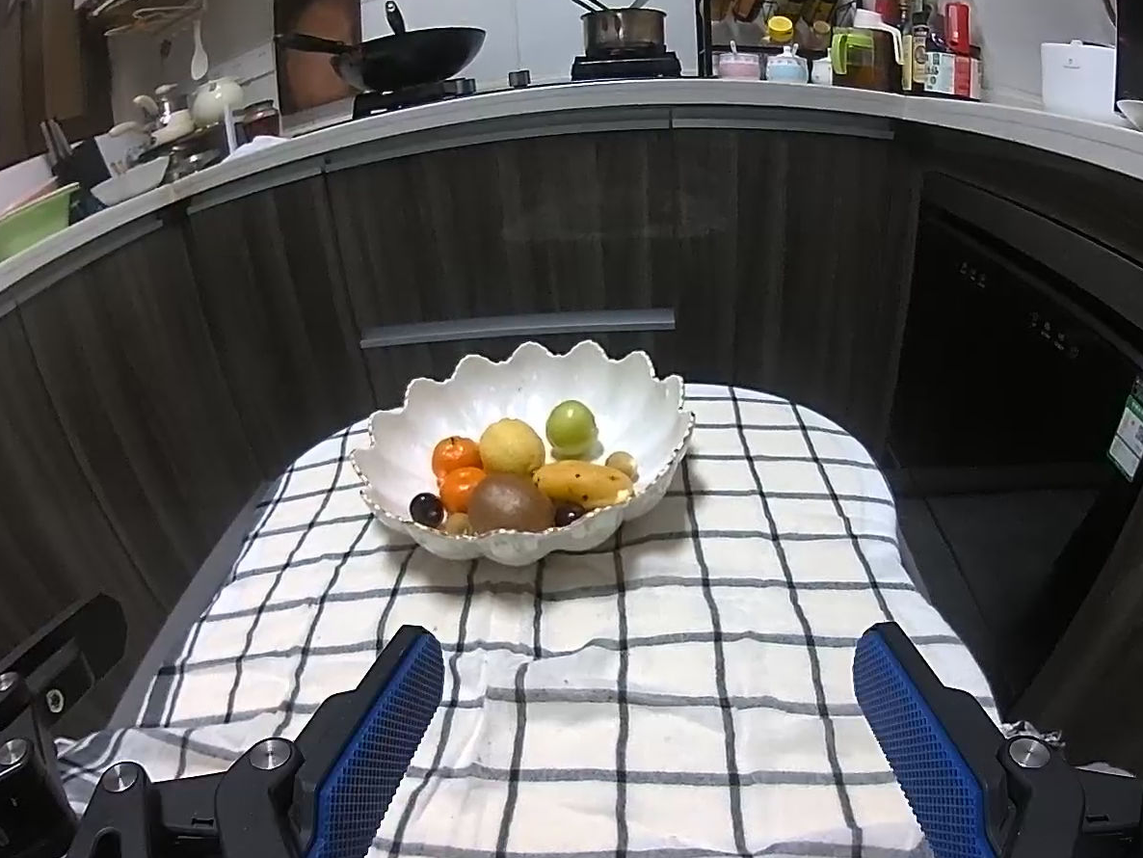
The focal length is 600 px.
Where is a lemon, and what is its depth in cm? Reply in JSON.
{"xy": [511, 446], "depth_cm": 48.1}
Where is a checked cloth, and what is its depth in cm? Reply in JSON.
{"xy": [668, 671], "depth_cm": 36.0}
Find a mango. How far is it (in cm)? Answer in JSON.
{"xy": [586, 483], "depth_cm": 45.1}
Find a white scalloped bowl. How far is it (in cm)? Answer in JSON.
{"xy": [446, 406], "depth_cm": 56.7}
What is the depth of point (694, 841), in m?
0.263
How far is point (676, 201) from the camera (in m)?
0.886
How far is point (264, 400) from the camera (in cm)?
110.4
